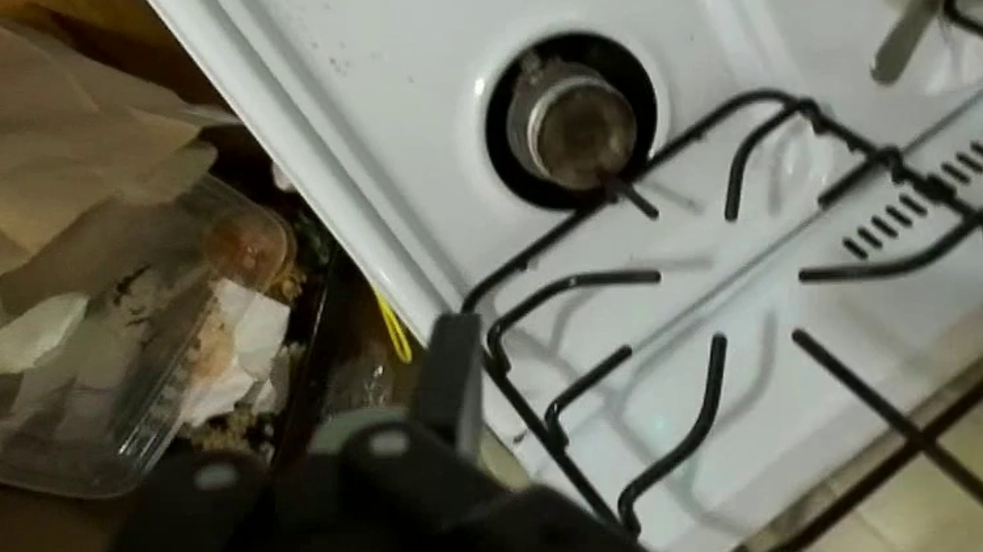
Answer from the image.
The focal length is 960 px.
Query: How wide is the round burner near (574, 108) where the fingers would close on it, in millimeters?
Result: 100 millimeters, roughly.
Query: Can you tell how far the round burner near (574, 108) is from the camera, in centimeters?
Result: The round burner near (574, 108) sits about 51.7 centimeters away.
